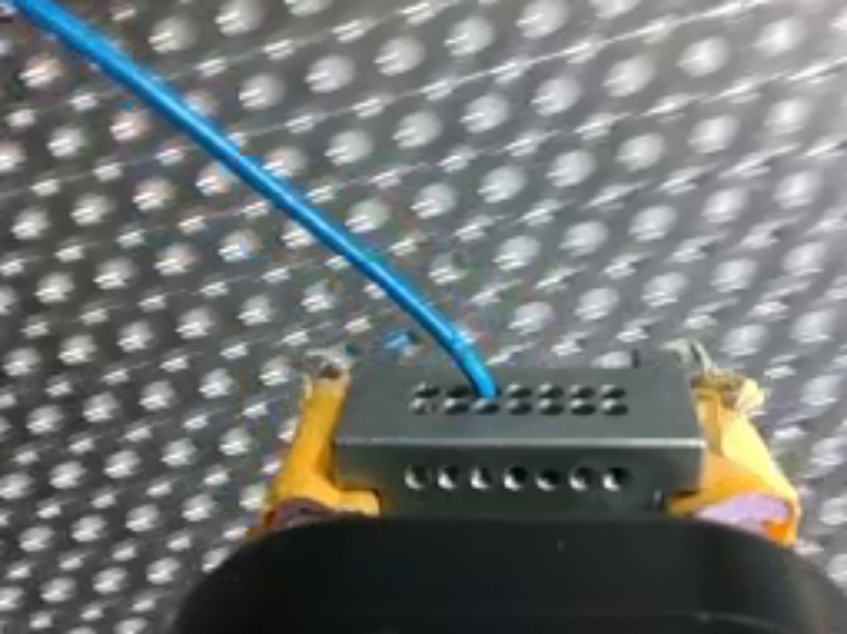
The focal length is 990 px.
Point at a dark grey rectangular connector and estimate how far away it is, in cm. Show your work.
Position in the image: (582, 446)
Endpoints: (336, 442), (698, 434)
Size in the image = √((698 - 336)² + (442 - 434)²) = 362 px
Physical size ≈ 4.3 cm
Distance from the camera = focal length × physical size / size in the image = 990 × 4.3 / 362 = 11.8 cm
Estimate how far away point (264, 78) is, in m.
0.277
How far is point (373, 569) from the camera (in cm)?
8.2
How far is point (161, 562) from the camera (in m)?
0.336
